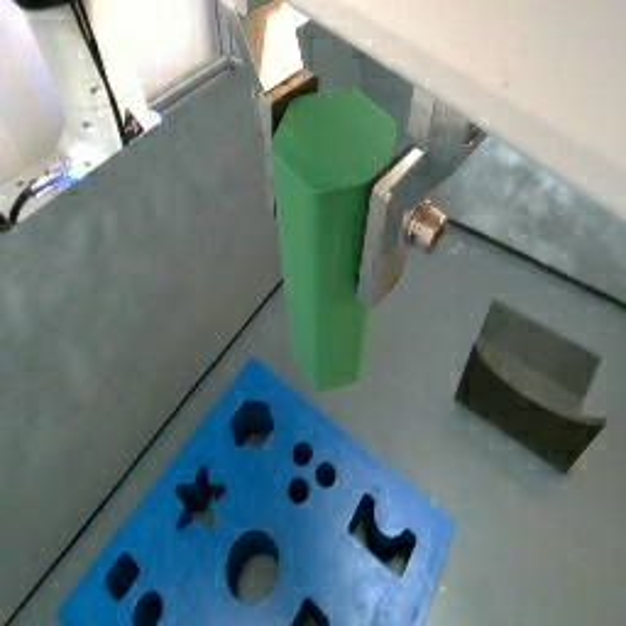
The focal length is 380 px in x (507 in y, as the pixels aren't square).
1. Not the pixel distance, the real one: how far is the spot at pixel (x=563, y=333) from the spot at pixel (x=575, y=311)? Answer in a sentence.
It's about 3.9 cm.
2. Not the pixel distance, the real one: how far is the spot at pixel (x=387, y=517) from the spot at pixel (x=103, y=566)? Answer in a sentence.
It's about 23.5 cm.
3. Not the pixel distance, the real one: how far is the spot at pixel (x=441, y=206) from the spot at pixel (x=30, y=350)? Answer in a sentence.
It's about 54.7 cm.
